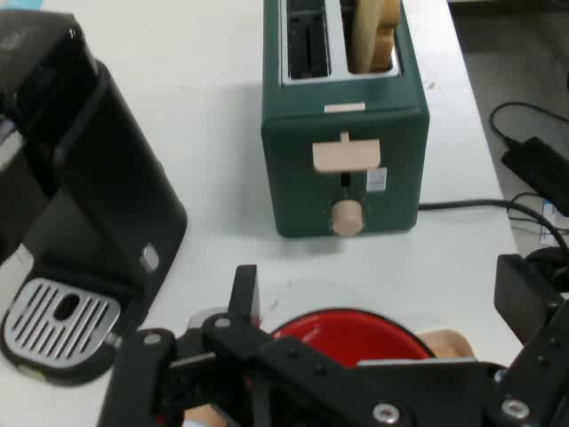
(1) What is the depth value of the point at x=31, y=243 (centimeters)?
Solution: About 47.2 centimeters.
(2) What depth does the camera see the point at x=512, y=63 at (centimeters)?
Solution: 153.6 centimeters.
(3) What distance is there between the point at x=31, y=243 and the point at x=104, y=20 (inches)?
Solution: Looks like 17.0 inches.
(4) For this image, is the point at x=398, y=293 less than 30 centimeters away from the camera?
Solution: No
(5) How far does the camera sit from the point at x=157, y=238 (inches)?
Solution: Close to 18.7 inches.
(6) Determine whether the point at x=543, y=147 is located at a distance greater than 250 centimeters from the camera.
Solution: No
